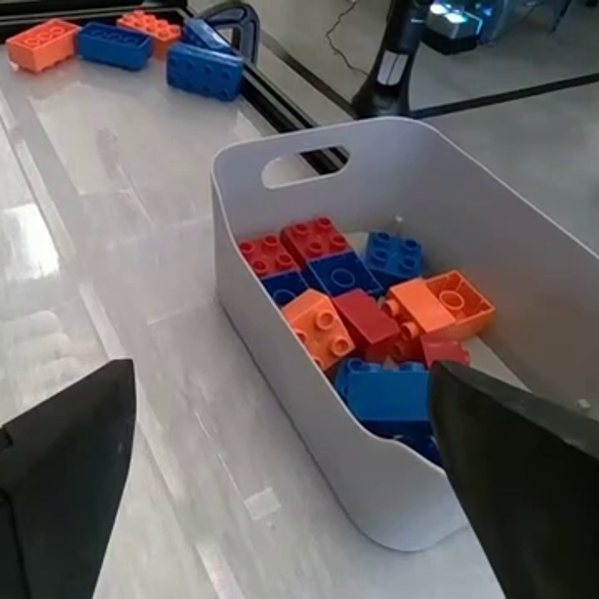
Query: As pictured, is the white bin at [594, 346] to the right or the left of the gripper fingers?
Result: right
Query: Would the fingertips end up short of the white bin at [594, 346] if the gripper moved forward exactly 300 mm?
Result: no
